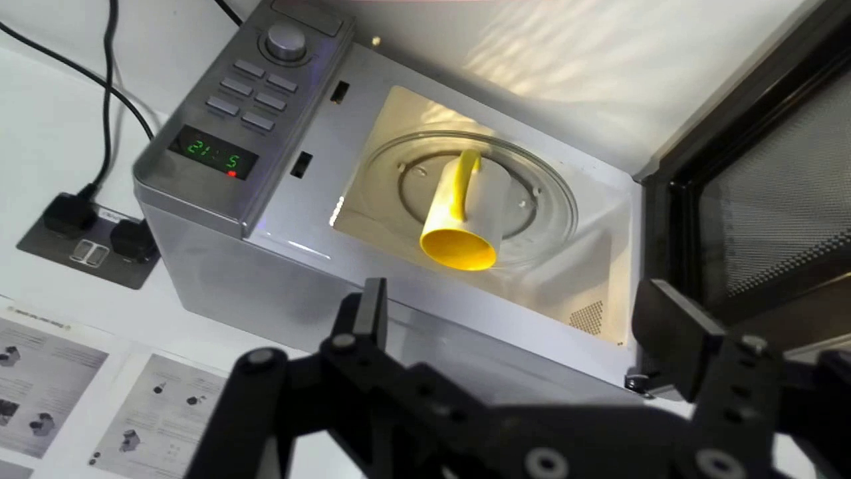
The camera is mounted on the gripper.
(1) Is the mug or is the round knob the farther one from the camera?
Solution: Probably the mug.
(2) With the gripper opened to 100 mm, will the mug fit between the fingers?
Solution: Yes
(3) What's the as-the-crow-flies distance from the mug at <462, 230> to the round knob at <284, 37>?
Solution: About 224 mm, straight-line.
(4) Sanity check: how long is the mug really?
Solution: I'd say 122 mm.
